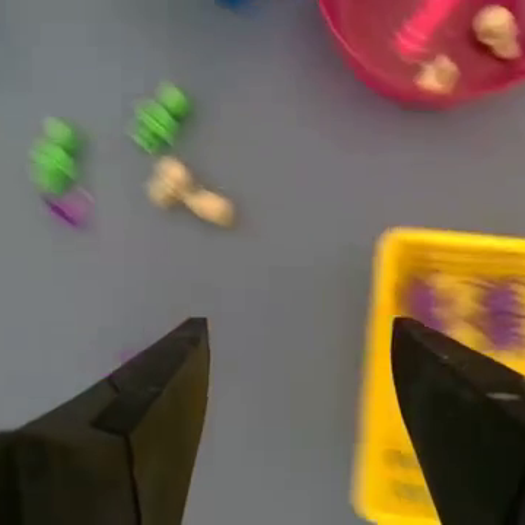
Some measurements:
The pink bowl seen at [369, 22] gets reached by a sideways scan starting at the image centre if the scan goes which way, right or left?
Right
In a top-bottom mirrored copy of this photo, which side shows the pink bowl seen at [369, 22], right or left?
Right
